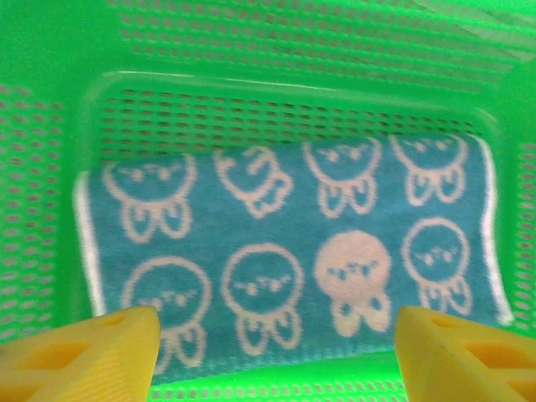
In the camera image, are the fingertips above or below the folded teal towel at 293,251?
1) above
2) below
2) below
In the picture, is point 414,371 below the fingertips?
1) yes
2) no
1) yes
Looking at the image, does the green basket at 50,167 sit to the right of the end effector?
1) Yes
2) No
2) No
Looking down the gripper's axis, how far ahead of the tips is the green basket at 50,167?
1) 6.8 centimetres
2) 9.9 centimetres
2) 9.9 centimetres
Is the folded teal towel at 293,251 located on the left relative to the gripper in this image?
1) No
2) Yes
1) No
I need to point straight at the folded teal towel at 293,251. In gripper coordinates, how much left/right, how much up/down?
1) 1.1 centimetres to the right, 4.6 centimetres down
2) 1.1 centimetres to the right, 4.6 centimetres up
1) 1.1 centimetres to the right, 4.6 centimetres down
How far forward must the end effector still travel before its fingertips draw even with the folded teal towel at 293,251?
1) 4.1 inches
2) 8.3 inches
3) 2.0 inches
1) 4.1 inches
